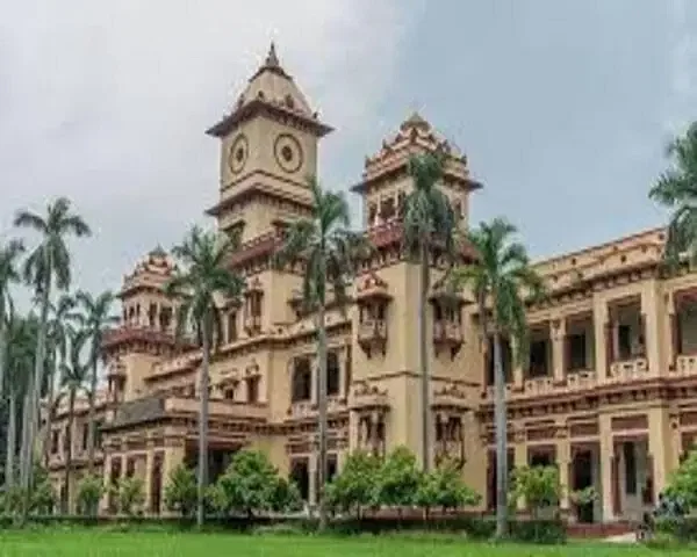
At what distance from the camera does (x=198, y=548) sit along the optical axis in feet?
98.9

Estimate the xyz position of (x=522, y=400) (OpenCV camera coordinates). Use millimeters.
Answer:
(7613, 5372, 47438)

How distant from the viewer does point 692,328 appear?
44.6 metres

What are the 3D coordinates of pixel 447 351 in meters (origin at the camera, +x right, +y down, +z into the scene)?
(4.52, 3.30, 49.22)

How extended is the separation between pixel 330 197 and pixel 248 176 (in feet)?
63.0

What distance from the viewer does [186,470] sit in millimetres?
51062

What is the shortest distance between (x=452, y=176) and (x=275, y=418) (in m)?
16.2

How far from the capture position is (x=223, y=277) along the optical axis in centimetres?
5053

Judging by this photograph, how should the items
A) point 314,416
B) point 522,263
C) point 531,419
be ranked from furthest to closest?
point 314,416 > point 531,419 > point 522,263

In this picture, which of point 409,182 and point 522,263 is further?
point 409,182

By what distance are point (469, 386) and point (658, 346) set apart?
1052cm

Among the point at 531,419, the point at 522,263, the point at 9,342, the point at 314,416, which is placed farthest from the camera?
the point at 9,342

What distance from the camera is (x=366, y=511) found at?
1789 inches

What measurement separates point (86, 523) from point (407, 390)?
1792cm

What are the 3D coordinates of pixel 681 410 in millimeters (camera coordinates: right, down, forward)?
(12599, 4991, 40969)

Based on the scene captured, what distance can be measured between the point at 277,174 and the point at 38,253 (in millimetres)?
15232

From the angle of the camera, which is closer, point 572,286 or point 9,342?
point 572,286

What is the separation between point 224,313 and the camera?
64188 mm

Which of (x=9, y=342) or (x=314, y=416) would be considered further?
(x=9, y=342)

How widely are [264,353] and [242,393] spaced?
11.1 ft

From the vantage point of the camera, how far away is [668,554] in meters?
27.6

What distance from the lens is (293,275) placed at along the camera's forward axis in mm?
60781

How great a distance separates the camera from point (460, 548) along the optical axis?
31.4m
